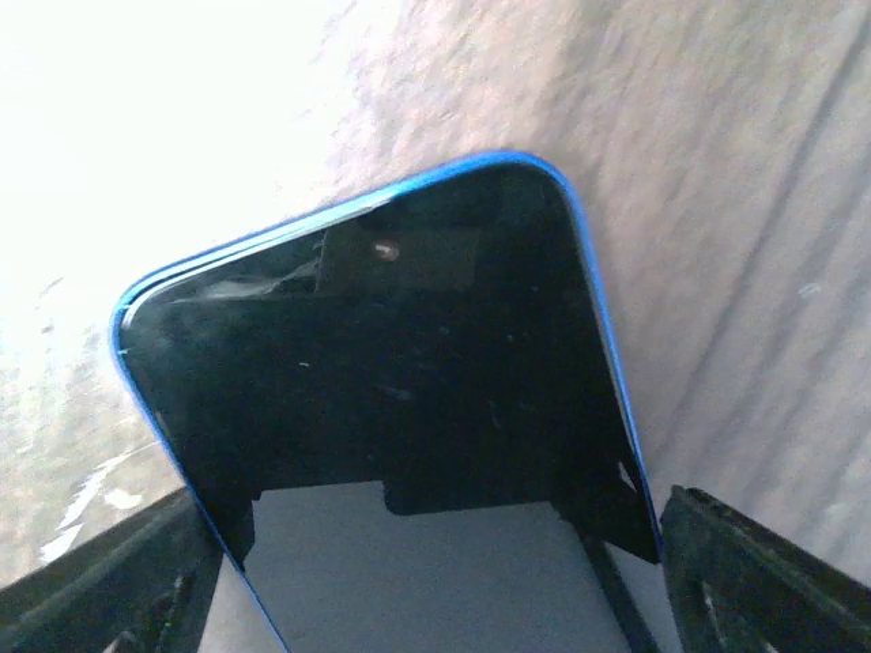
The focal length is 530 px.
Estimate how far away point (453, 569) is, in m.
0.10
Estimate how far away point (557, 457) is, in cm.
9.6
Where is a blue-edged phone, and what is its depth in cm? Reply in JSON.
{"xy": [379, 387], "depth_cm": 9.0}
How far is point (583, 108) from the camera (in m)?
0.08
